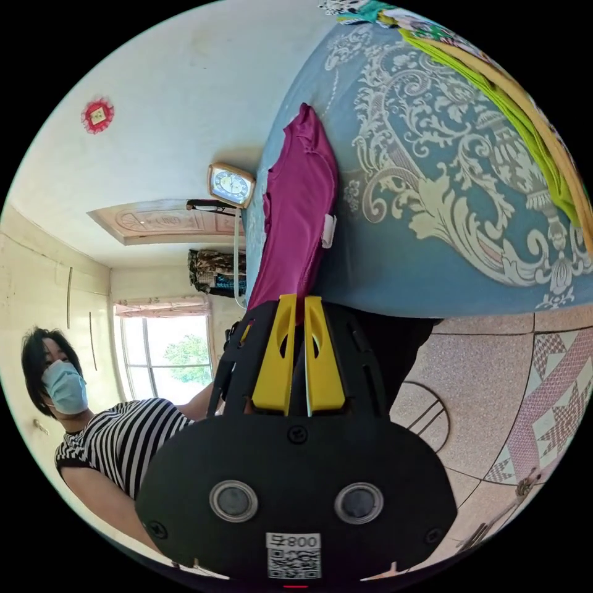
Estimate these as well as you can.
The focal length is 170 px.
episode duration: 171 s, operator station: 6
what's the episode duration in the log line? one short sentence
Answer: The episode duration is 171 s.
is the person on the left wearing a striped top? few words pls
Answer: Yes, a striped one.
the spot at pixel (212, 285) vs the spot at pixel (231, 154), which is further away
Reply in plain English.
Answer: My answer is the spot at pixel (212, 285).
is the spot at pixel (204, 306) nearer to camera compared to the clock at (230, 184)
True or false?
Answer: False
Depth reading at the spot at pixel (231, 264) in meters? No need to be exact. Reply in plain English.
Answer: It's 2.7 metres away.
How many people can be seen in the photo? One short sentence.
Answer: There is one person in the photo.
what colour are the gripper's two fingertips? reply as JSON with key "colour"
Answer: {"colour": "yellow"}
